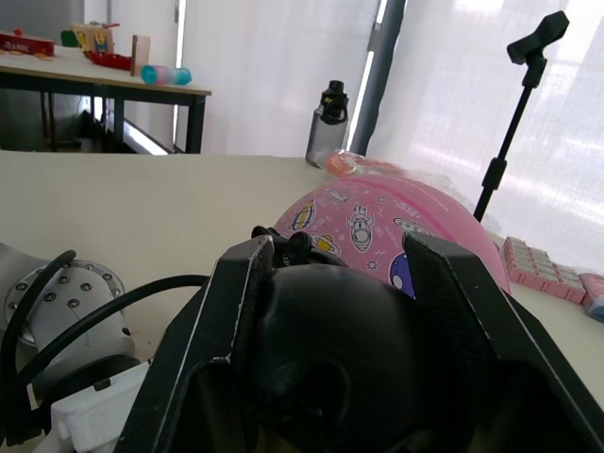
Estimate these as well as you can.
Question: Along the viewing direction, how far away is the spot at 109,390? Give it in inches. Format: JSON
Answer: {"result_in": 5.6}

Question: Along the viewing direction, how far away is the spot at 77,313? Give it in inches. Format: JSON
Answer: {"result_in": 7.9}

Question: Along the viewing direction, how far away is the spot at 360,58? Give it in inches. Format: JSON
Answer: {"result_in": 43.4}

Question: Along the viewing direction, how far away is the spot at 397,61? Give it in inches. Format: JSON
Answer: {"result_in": 40.3}

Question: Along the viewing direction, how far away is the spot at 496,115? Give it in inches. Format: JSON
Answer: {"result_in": 32.7}

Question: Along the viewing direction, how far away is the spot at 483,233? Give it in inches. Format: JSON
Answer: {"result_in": 8.8}

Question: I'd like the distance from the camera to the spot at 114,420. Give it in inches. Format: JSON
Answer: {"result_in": 5.3}

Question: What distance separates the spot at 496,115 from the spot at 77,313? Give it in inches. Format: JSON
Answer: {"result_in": 35.5}

